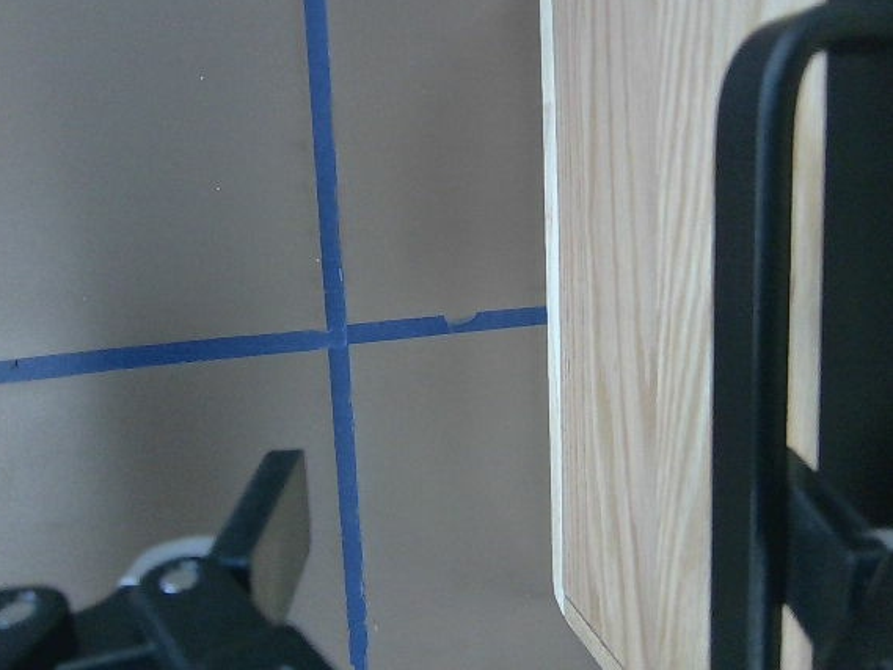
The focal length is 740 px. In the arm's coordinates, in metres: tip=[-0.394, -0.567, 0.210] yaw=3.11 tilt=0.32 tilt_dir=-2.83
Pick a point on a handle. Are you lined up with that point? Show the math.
Handle: at (743, 388)
Going straight down, the gripper lands at: (377, 329)
Gap right in the image ≈ 0.026 m
Gap up in the image ≈ 0.024 m (measured in the arm's xy plane; from this camera angle, the point appears below the landing spot)
Image right, in the arm's axes = (cos(yaw), sin(yaw)) = (cos(3.11), sin(3.11)) = (-1.000, 0.032)
Image up, in the arm's axes = (-sin(yaw), cos(yaw)) = (-0.032, -1.000)
Move = gap right · image right + gap up · image up = 0.026 · (-1.000, 0.032) + 0.024 · (-0.032, -1.000) = (-0.027, -0.023) m
Goal = tip + move = (-0.394, -0.567) + (-0.027, -0.023) = (-0.421, -0.590) m
Distance to move = √((-0.027)² + (-0.023)²) = 0.035 m
Lined up (within 0.02 m)? 0.035 ≥ 0.02, so no
